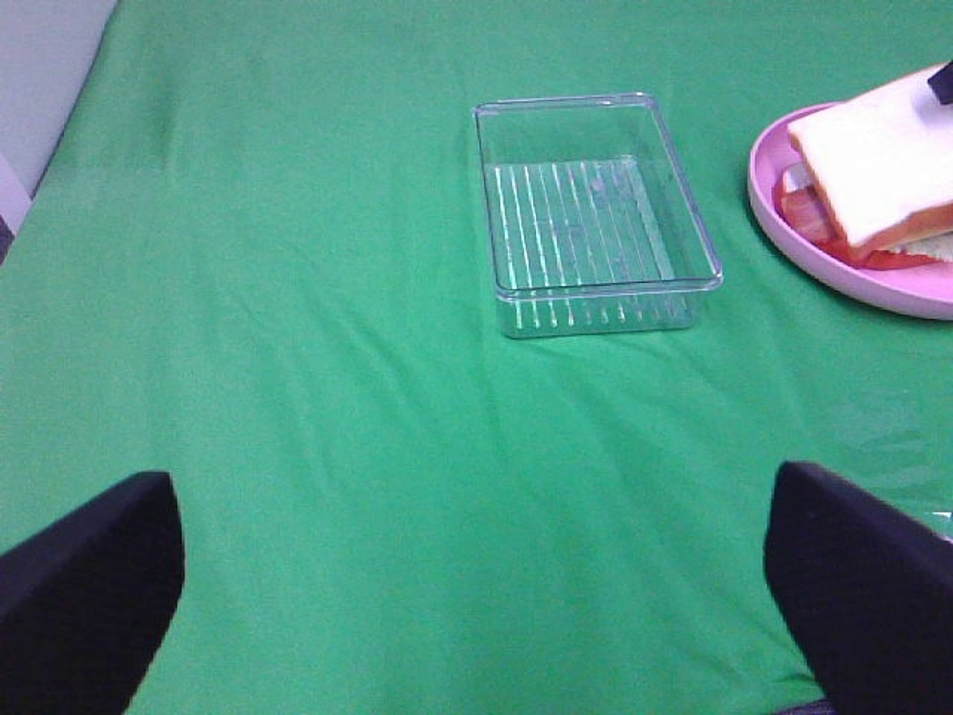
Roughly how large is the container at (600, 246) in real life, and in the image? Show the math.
True size ≈ 14.1 cm
Edges: (488, 226), (694, 202)
Apparent size = √((694 - 488)² + (226 - 202)²) = 207 px
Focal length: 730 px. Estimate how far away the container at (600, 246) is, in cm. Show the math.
Distance from the camera = focal length × true size / apparent size = 730 × 14.1 / 207 = 49.7 cm
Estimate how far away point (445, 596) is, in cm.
35.8
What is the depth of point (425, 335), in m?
0.461
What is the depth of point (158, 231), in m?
0.521
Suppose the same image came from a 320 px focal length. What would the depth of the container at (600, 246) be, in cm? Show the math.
Distance from the camera = focal length × true size / apparent size = 320 × 14.1 / 207 = 21.8 cm
